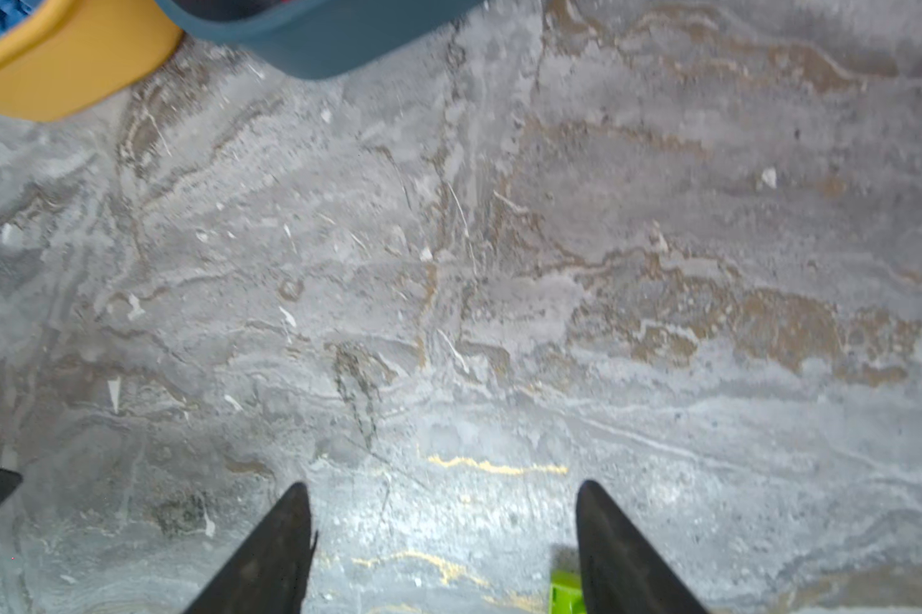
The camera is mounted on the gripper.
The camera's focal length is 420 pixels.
If the end effector travels 2 cm straight along where it's pointed, does it stop short of the lime green lego?
(A) No
(B) Yes

B

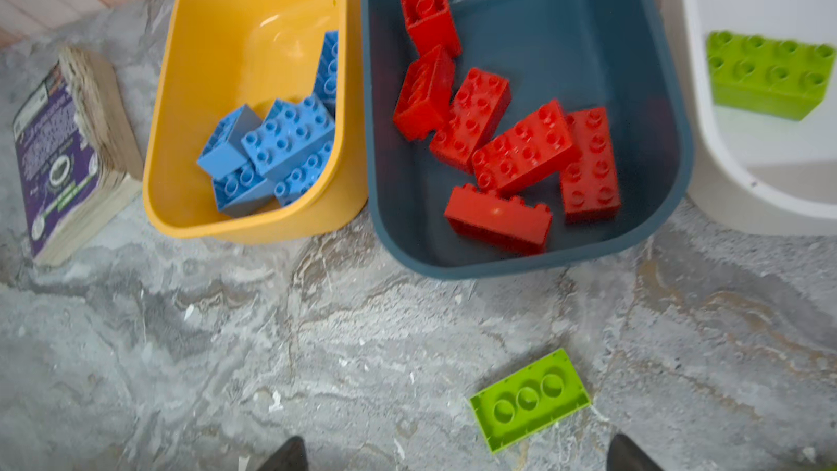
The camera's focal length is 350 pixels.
If the end effector travels 30 cm straight along where it's pointed, does it stop short of the lime green lego at pixel (770, 76)?
(A) No
(B) Yes

A

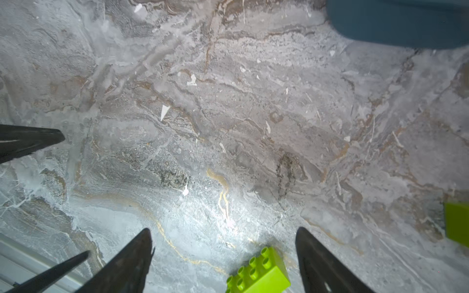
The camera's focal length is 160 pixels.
If the end effector travels 4 cm straight along where it's pointed, does it stop short of the lime green lego at pixel (262, 277)?
(A) Yes
(B) No

B

